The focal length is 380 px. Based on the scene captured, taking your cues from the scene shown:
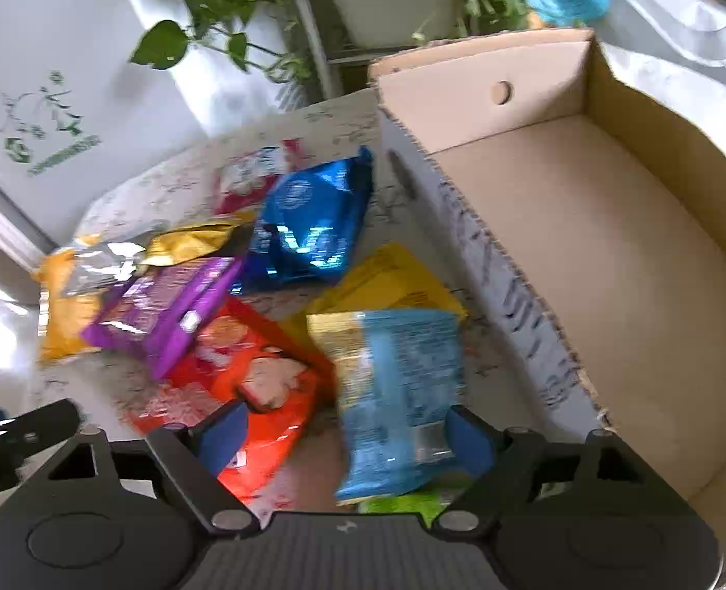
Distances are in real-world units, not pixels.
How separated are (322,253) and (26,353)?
0.977 meters

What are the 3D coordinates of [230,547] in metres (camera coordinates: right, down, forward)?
(-0.020, 0.038, 0.046)

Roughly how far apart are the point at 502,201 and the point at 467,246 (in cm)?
7.7

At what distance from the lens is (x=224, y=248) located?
0.235 meters

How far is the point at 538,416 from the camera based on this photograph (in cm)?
16.0

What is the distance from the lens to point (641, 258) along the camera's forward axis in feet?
0.618

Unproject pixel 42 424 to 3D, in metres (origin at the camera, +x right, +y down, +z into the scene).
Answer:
(-0.140, 0.054, 0.116)

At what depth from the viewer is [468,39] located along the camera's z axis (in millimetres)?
198

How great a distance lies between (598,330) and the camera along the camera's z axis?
175 millimetres

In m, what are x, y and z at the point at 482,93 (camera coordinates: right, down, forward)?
(0.083, -0.139, 0.229)

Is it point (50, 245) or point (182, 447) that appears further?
point (50, 245)

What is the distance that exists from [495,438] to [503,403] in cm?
8.4

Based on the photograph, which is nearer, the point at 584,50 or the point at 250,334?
the point at 250,334

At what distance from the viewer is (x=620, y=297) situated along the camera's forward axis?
180 millimetres

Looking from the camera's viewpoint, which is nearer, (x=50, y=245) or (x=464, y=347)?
(x=464, y=347)

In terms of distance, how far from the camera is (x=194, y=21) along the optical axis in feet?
0.979

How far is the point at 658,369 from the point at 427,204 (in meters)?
0.156

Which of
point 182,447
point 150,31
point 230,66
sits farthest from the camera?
point 230,66

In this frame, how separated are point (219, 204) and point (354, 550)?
0.286 metres

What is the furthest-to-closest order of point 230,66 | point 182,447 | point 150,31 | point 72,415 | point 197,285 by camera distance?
point 230,66, point 150,31, point 197,285, point 72,415, point 182,447

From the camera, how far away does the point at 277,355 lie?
17.9 cm

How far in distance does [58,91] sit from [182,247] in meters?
0.327

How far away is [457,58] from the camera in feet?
0.667
